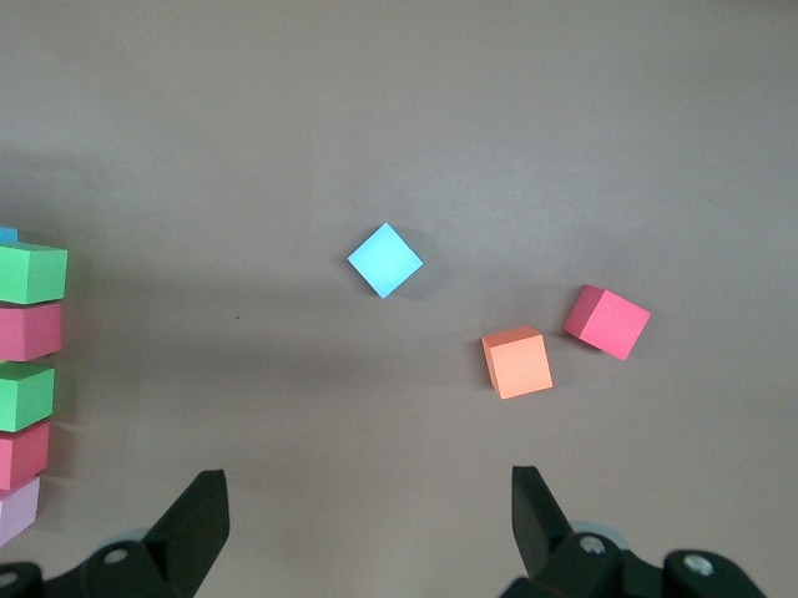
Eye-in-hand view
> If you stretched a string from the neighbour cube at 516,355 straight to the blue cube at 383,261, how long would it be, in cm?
18.2 cm
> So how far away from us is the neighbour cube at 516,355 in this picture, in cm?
53.9 cm
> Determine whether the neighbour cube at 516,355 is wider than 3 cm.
yes
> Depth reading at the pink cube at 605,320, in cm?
53.9 cm
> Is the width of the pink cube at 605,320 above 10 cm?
no
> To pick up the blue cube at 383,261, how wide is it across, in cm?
5.7 cm
